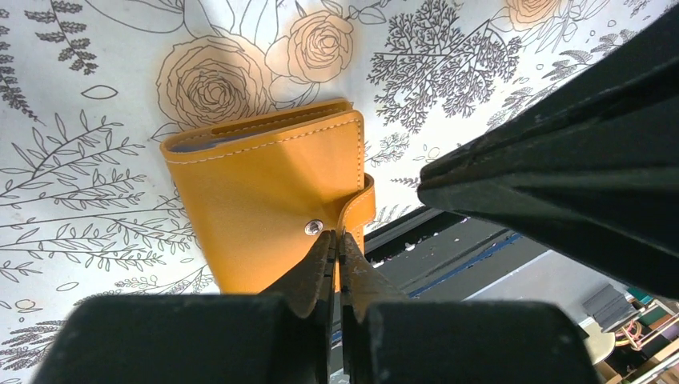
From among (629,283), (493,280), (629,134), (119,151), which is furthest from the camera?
(493,280)

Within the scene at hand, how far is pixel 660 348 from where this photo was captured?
10.449ft

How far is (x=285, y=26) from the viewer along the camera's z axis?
0.389 ft

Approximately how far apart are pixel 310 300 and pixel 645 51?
0.289 feet

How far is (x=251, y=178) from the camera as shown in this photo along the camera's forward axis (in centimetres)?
12.9

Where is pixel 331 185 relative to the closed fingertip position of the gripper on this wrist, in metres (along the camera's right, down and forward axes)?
(-0.002, -0.023, -0.001)

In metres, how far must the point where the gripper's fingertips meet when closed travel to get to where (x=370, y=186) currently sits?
0.030

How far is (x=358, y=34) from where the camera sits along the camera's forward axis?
0.429ft

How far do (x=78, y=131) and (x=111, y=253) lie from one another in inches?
2.24

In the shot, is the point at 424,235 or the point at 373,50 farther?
the point at 424,235

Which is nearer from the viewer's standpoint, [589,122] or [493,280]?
[589,122]

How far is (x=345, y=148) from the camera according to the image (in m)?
0.141

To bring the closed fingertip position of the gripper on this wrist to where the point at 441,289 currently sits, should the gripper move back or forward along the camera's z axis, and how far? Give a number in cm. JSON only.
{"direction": "forward", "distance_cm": 14.4}

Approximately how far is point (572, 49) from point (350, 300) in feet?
0.636

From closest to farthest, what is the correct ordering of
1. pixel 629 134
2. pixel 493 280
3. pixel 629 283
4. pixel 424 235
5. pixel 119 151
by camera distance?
1. pixel 629 134
2. pixel 629 283
3. pixel 119 151
4. pixel 424 235
5. pixel 493 280

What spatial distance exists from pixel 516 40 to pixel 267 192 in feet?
0.455

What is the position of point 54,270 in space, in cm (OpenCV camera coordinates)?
(-11.7, 3.0, 13.8)

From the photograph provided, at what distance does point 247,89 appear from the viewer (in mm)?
127

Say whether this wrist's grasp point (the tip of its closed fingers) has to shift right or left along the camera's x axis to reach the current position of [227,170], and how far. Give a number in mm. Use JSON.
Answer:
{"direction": "left", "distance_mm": 39}

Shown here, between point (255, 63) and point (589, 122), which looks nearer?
point (589, 122)

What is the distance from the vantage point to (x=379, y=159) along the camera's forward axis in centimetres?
17.6

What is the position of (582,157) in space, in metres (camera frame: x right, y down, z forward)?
(0.052, -0.008, 0.074)

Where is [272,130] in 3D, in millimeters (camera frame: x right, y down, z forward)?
(-25, -23, 124)

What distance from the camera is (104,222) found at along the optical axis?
135 mm

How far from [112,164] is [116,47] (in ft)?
0.136

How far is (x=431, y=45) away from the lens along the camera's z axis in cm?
14.7

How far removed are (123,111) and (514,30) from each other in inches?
6.65
